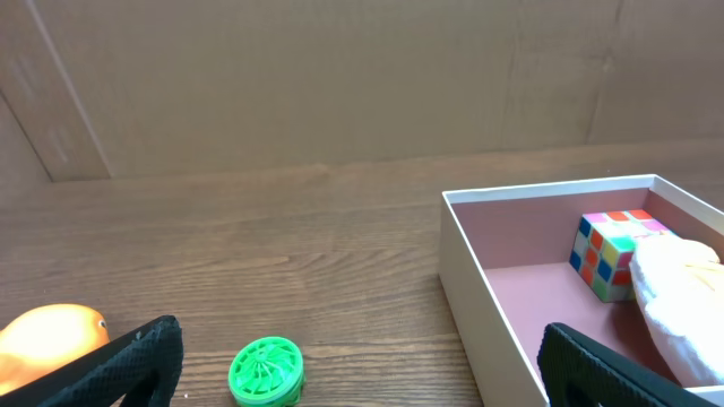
Q1. Relative to my fingertips, how far to the side is the green wheel? Give it in inches.
A1. 2.6 inches left

Q2. Relative to my fingertips, how far to the side is the cube? Give it in inches.
A2. 8.2 inches right

Q3. Along the gripper's forward direction, how far do the fingertips have left to the green wheel? Give it in inches.
A3. approximately 4.3 inches

